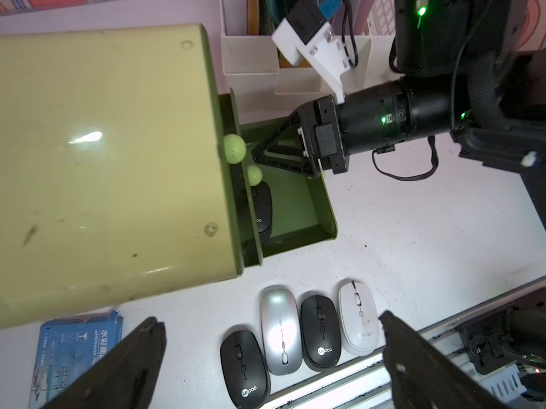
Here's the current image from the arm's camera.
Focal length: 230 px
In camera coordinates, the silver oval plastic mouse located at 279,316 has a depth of 33.9 centimetres.
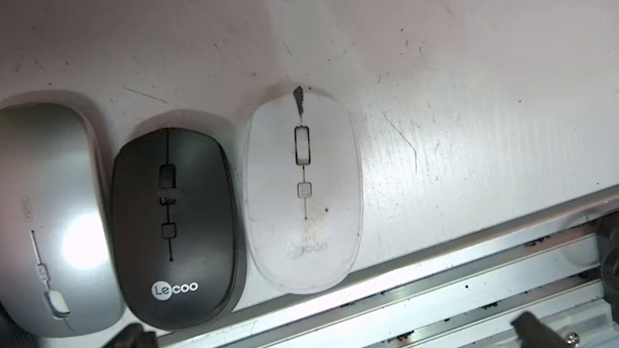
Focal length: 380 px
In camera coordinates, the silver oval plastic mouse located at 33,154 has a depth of 17.1 centimetres.
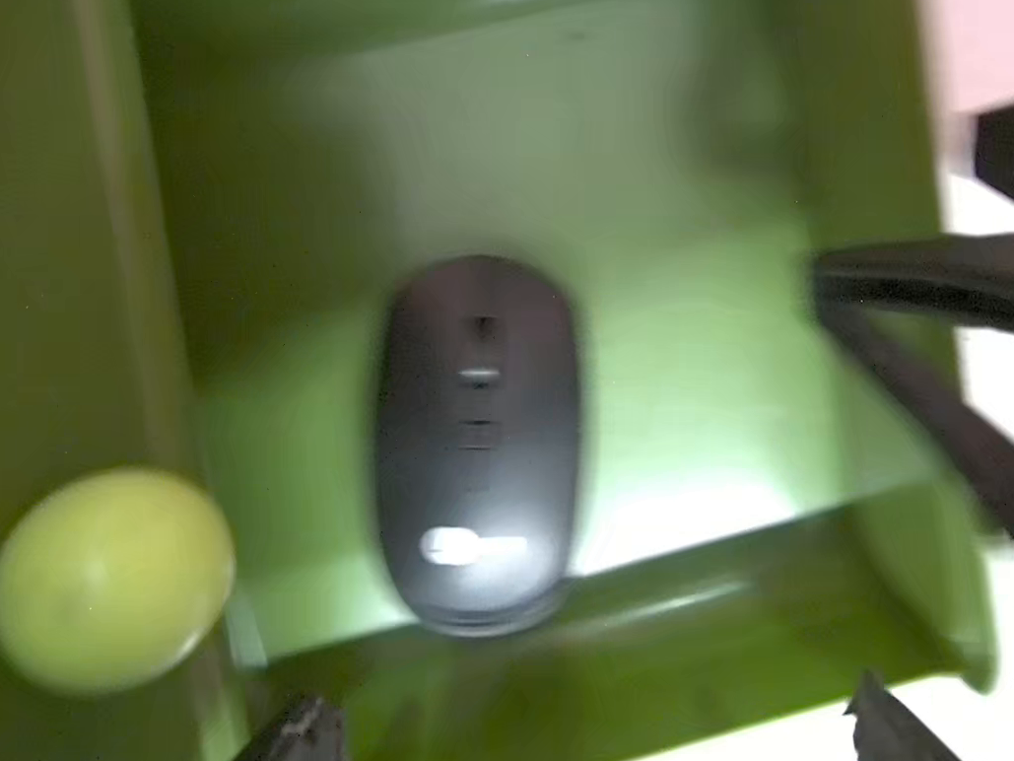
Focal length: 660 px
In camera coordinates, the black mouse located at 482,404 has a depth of 18.2 centimetres.
